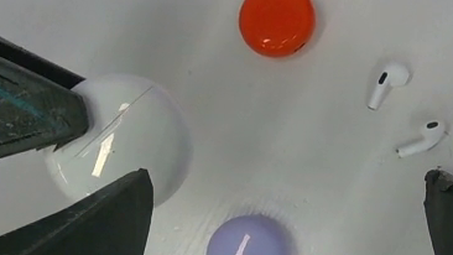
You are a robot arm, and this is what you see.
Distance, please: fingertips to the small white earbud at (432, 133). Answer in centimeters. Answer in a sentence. I estimate 15.4 cm.
